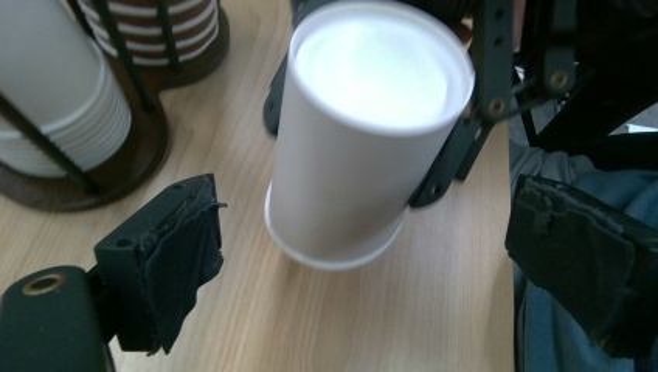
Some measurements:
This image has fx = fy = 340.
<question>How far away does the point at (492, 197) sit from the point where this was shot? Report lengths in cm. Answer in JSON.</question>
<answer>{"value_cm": 27.5}</answer>
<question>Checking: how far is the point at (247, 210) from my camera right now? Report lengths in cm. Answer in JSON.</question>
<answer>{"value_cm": 22.7}</answer>
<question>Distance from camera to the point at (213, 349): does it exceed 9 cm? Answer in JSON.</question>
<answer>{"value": true}</answer>
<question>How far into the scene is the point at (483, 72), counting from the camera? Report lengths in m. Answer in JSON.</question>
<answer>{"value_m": 0.121}</answer>
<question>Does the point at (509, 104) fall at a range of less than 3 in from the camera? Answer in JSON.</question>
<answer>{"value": false}</answer>
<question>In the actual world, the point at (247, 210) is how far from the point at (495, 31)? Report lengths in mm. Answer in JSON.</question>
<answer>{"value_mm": 173}</answer>
